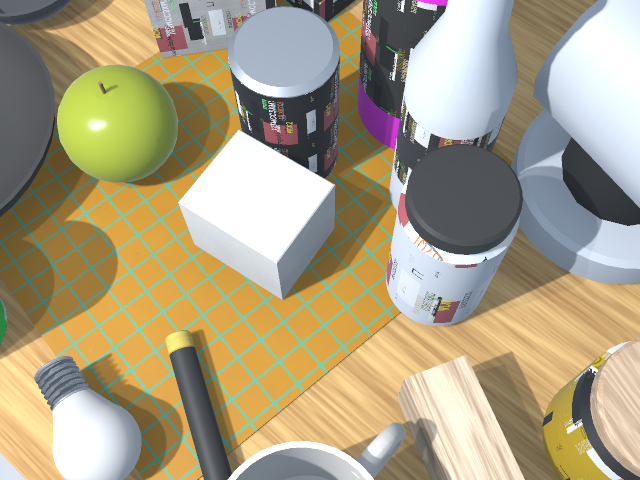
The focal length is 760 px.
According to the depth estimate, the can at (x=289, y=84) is 43.2 centimetres from the camera.
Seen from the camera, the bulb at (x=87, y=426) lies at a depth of 42.6 centimetres.
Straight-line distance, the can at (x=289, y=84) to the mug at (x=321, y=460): 20.7 centimetres.
